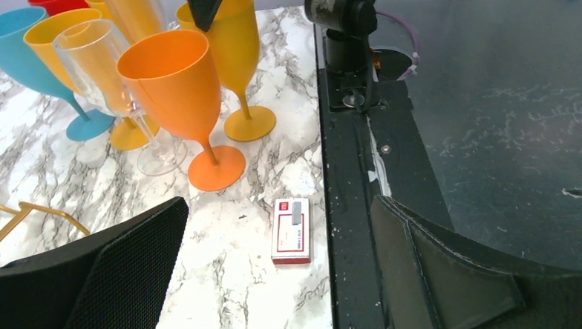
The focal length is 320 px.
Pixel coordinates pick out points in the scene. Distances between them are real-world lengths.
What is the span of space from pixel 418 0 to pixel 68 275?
733mm

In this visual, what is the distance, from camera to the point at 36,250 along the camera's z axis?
1.207 ft

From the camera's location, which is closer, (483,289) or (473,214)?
(483,289)

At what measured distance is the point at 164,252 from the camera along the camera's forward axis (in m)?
0.12

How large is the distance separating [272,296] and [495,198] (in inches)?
9.91

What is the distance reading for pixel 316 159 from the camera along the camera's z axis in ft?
1.32

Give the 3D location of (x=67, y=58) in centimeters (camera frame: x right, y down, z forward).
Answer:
(-20.8, -9.8, 29.7)

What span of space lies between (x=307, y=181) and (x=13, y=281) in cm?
33.3

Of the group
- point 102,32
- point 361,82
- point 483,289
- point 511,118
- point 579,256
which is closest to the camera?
point 483,289

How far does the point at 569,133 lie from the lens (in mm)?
376

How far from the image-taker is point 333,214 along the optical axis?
35.0cm

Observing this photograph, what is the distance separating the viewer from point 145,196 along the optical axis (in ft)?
1.31

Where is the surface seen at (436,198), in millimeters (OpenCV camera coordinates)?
(156, 36, 344)

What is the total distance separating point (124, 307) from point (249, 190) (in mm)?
291

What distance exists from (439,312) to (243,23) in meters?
0.31

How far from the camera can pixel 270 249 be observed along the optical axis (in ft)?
1.09

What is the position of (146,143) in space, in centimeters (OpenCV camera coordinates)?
(-20.7, -3.0, 46.1)

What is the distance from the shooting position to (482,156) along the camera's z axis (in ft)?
1.22

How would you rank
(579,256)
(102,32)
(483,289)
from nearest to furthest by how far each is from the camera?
1. (483,289)
2. (579,256)
3. (102,32)

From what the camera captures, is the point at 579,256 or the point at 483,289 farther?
the point at 579,256

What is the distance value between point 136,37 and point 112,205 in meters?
0.20

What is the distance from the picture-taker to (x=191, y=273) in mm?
326

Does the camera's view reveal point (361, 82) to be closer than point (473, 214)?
No
